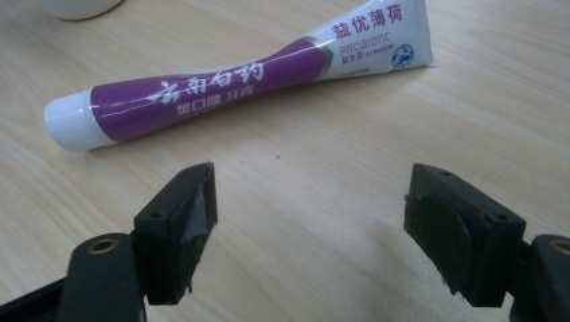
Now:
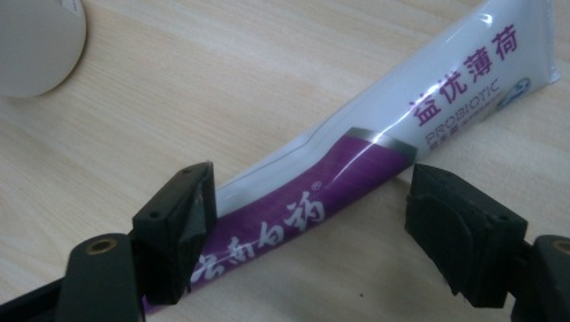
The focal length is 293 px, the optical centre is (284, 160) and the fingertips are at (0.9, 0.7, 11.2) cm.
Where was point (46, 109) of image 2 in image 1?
[73, 30]
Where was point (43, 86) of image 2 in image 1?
[80, 11]
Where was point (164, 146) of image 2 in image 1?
[157, 58]
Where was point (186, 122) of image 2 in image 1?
[179, 47]
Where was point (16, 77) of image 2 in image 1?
out of view
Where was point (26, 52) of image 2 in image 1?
out of view
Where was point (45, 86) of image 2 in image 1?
[81, 11]
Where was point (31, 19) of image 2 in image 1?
out of view
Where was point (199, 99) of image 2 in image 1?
[195, 36]
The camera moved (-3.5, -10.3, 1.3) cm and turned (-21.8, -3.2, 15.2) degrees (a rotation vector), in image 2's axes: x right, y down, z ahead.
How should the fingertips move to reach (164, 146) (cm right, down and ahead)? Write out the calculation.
Same point in image 1: (157, 58)
Lens distortion: small
Corrected for the turn = (157, 58) rotated by (21.8, 3.2, -15.2) degrees = (109, -40)
Disparity in y = -40 - 146 = -186 px
Pixels from centre = -40 - 160 = -200 px
Depth = (focal length * move down - pixels from centre * move ahead) / disparity = (293 * (-10.3) - (-200) * 1.3) / (-186) = (-3017.9 - (-260)) / (-186) = -2757.9 / (-186) = 14.8 cm
Right of the camera = (x - centre x) * depth / focal length = (164 - 284) * 14.8 / 293 = -6.1 cm
Down from the camera = (y - centre y) * depth / focal length = (146 - 160) * 14.8 / 293 = -0.7 cm
Offset = (right, down, depth) - fingertips = (-6.1, -0.7, 14.8) - (0.9, 0.7, 11.2) = (-7.0, -1.4, 3.6) cm
Between the fingers? no
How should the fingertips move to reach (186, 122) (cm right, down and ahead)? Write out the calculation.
Same point in image 1: (179, 47)
Lens distortion: small
Corrected for the turn = (179, 47) rotated by (21.8, 3.2, -15.2) degrees = (127, -64)
Disparity in y = -64 - 122 = -186 px
Pixels from centre = -64 - 160 = -224 px
Depth = (focal length * move down - pixels from centre * move ahead) / disparity = (293 * (-10.3) - (-224) * 1.3) / (-186) = (-3017.9 - (-291.2)) / (-186) = -2726.7 / (-186) = 14.7 cm
Right of the camera = (x - centre x) * depth / focal length = (186 - 284) * 14.7 / 293 = -4.9 cm
Down from the camera = (y - centre y) * depth / focal length = (122 - 160) * 14.7 / 293 = -1.9 cm
Offset = (right, down, depth) - fingertips = (-4.9, -1.9, 14.7) - (0.9, 0.7, 11.2) = (-5.8, -2.6, 3.5) cm
Between the fingers? no
